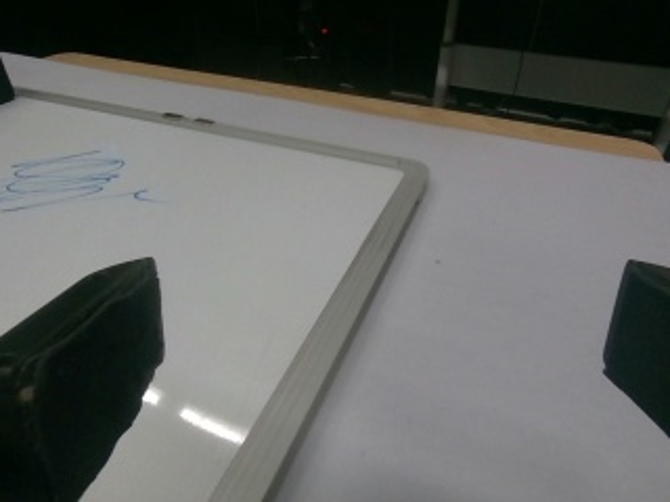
Measured point to point, the point at (656, 28) and the worktop seen at (543, 302) are 1.636 m apart.
Given the point at (273, 70) and the worktop seen at (543, 302), the farther one from the lens is the point at (273, 70).
The Euclidean distance from the point at (84, 218) to the point at (273, 70) measures 1.662 m.
